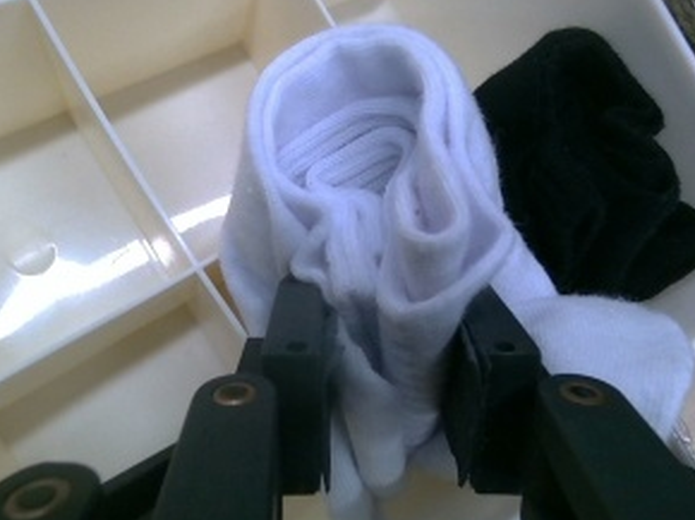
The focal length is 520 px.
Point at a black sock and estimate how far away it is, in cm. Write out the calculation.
Pixel: (590, 171)
Edge pixels: (530, 49), (649, 295)
Apparent size = √((649 − 530)² + (295 − 49)²) = 273 px
Actual size ≈ 6.6 cm
Depth = focal length × actual size / apparent size = 520 × 6.6 / 273 = 12.6 cm
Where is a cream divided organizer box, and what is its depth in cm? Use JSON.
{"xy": [3, 207], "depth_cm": 13.6}
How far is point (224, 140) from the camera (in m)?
0.158
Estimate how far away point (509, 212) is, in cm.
12.3
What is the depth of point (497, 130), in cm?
12.3
